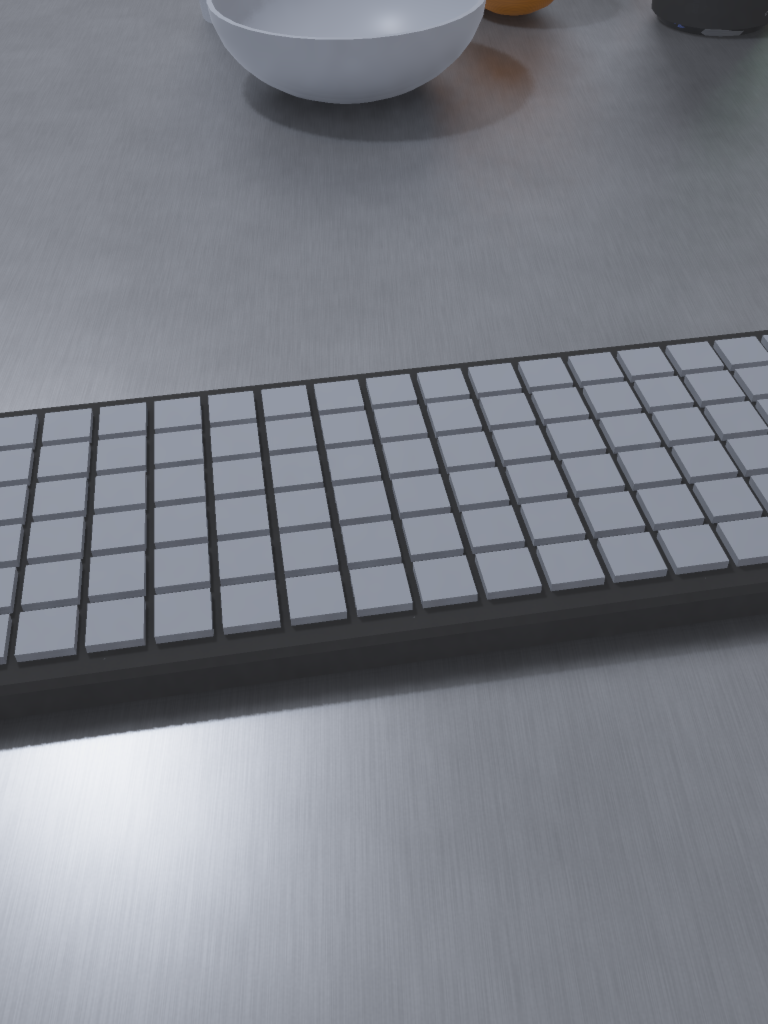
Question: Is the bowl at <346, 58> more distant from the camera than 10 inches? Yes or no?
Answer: yes

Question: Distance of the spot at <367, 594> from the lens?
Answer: 11.8 inches

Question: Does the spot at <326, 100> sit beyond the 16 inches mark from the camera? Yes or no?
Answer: yes

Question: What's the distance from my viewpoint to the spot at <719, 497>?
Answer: 12.9 inches

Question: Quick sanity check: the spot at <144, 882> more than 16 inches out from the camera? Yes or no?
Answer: no

